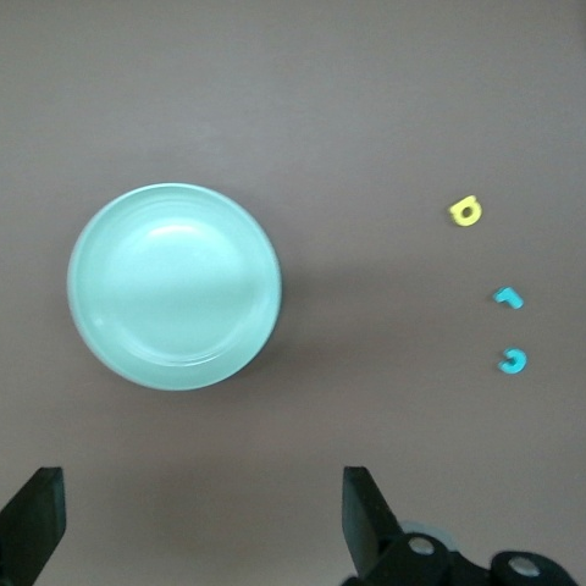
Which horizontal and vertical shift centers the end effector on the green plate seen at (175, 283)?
Left by 1.9 inches; up by 2.0 inches.
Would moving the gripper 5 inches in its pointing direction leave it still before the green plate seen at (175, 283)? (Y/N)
Y.
